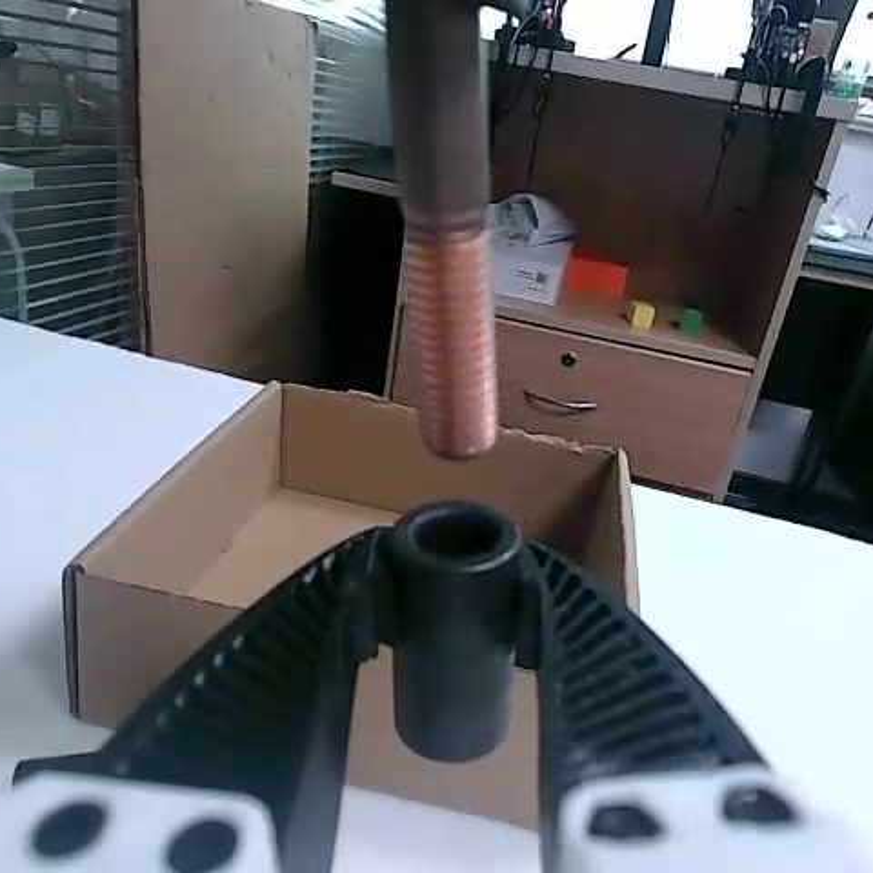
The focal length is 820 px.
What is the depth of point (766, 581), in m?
0.347
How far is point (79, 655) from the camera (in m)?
0.214
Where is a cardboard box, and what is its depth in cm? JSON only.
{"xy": [159, 566], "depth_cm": 25.2}
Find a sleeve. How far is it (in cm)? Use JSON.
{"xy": [451, 637], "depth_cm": 11.6}
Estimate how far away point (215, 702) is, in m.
0.091
